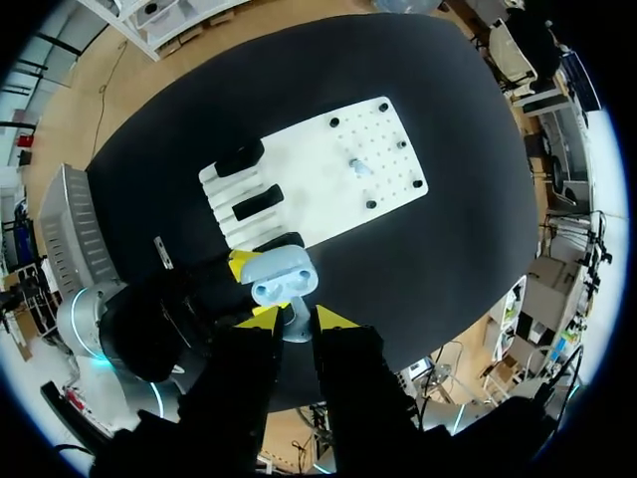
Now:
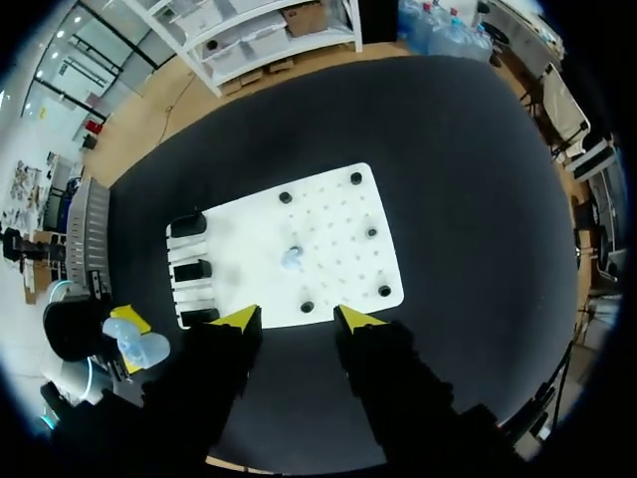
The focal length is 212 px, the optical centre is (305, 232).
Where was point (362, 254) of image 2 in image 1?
[397, 160]
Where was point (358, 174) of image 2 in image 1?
[385, 104]
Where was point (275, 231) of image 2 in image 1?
[330, 150]
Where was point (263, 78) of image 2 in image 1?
[203, 32]
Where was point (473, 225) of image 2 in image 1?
[458, 139]
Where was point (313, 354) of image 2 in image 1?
[377, 245]
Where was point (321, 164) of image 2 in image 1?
[353, 97]
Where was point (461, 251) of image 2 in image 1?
[453, 156]
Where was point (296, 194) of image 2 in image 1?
[340, 119]
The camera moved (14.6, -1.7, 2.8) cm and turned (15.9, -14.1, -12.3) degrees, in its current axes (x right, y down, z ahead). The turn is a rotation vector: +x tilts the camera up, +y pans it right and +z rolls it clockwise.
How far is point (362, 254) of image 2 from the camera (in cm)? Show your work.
In image 1: (397, 160)
Lens distortion: too large to triangulate
Estimated depth ≈ 20.9 cm
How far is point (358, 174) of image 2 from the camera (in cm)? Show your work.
In image 1: (385, 104)
Lens distortion: too large to triangulate
Estimated depth ≈ 21.2 cm
